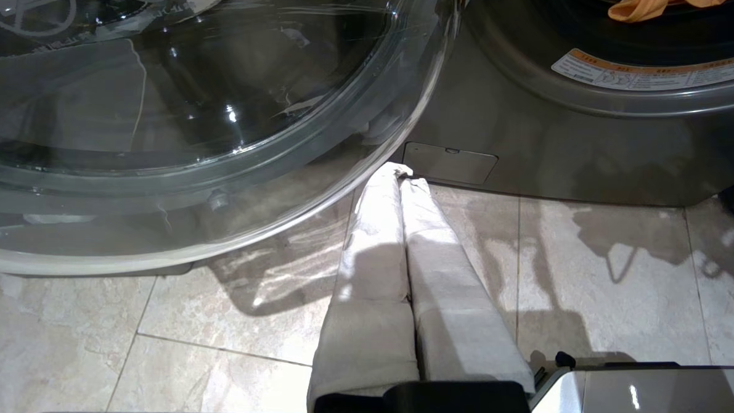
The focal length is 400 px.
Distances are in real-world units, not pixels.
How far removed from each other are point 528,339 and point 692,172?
0.40 meters

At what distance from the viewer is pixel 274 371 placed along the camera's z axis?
27.69 inches

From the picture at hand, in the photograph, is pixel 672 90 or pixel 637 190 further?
pixel 637 190

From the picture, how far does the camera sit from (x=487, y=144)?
0.68 m

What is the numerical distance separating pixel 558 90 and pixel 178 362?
0.76 metres

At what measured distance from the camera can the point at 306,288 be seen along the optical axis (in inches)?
30.00

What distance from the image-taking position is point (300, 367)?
0.71m

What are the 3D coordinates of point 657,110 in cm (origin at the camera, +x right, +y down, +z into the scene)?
(39.8, -13.1, 55.6)

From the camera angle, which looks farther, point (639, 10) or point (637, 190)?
point (637, 190)

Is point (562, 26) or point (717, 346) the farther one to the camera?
point (717, 346)

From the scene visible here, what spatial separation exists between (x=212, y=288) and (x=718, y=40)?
2.794ft

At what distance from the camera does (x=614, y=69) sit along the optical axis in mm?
539

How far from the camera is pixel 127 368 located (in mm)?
704

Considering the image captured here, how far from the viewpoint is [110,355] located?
0.71 meters

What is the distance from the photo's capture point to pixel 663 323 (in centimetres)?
73.5

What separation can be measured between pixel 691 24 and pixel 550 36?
0.633ft

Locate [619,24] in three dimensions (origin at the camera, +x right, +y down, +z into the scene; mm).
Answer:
(330, -239, 533)

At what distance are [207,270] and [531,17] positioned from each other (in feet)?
2.24

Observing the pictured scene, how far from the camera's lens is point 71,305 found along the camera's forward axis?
748mm

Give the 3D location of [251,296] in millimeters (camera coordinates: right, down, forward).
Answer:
(-220, 171, 755)

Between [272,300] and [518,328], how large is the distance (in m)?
0.46
